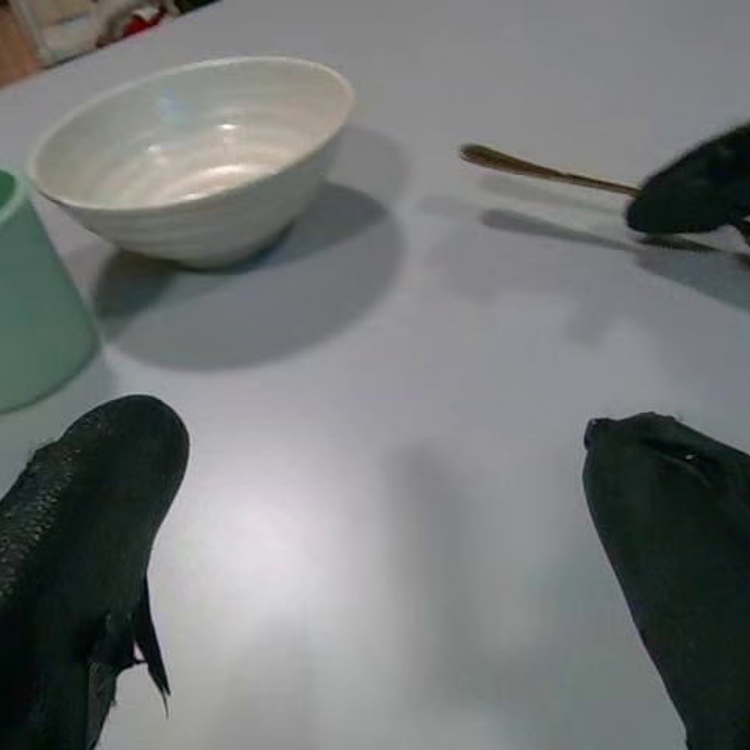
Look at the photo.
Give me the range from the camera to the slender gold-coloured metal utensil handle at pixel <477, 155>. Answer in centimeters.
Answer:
It's 31.8 cm away.
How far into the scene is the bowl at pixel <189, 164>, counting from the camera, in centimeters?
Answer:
36.4 cm, roughly.
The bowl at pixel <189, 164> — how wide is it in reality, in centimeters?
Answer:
Approximately 12.8 cm.
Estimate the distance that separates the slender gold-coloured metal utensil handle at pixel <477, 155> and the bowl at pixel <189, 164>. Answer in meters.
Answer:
Close to 0.161 m.
